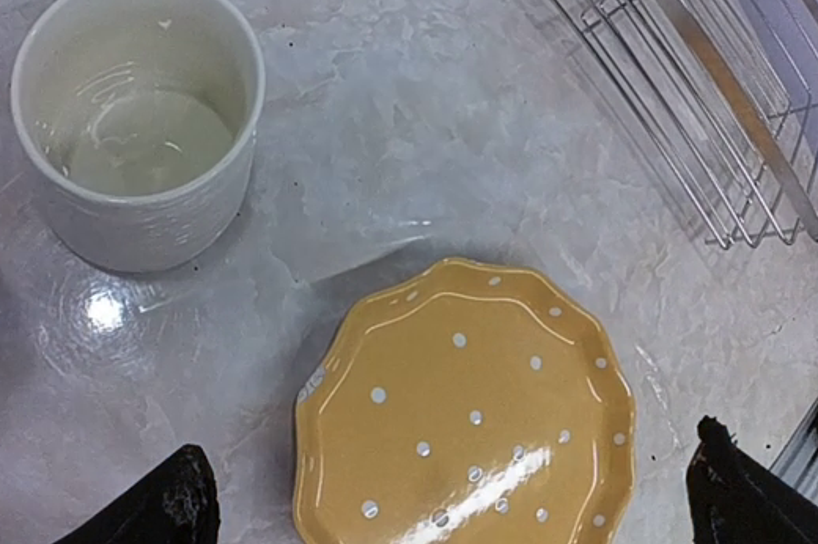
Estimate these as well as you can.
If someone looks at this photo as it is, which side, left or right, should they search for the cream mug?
Left.
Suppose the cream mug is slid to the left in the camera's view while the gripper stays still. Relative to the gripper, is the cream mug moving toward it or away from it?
Away from it.
